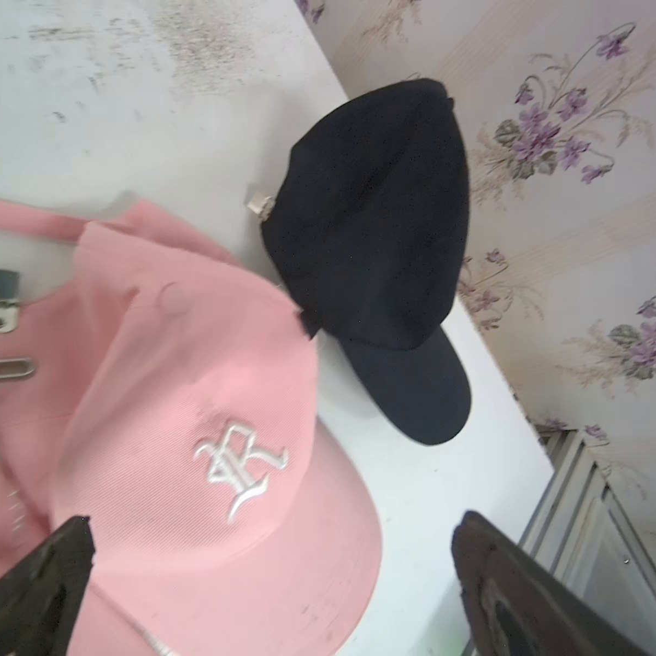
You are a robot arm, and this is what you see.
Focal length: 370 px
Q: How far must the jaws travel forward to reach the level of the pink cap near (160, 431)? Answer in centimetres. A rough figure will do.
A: Around 8 cm to go.
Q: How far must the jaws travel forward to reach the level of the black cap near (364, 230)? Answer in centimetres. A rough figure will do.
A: Around 20 cm to go.
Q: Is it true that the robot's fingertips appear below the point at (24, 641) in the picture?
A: No.
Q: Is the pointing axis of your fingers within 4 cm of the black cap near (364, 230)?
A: no
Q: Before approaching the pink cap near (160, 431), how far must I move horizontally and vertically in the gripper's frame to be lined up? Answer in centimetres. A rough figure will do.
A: Move the gripper 6 cm to the left and 4 cm down.
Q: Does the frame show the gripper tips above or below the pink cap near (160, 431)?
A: In the frame, the gripper tips are below the pink cap near (160, 431).
